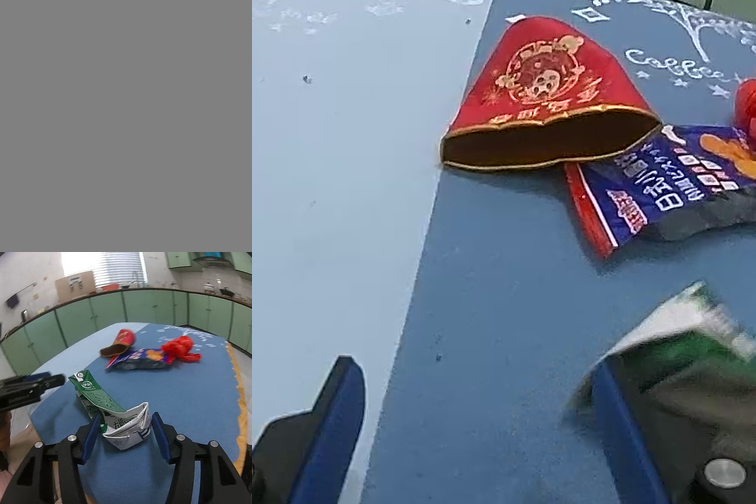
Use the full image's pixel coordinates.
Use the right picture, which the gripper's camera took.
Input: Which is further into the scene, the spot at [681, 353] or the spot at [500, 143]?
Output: The spot at [500, 143]
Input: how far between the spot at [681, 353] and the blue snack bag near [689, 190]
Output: Approx. 100 millimetres
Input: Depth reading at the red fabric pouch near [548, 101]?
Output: Approx. 239 millimetres
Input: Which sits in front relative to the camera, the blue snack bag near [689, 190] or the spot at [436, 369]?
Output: The spot at [436, 369]
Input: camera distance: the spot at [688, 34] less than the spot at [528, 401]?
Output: No
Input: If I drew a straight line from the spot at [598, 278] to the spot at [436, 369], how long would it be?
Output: Approx. 73 millimetres
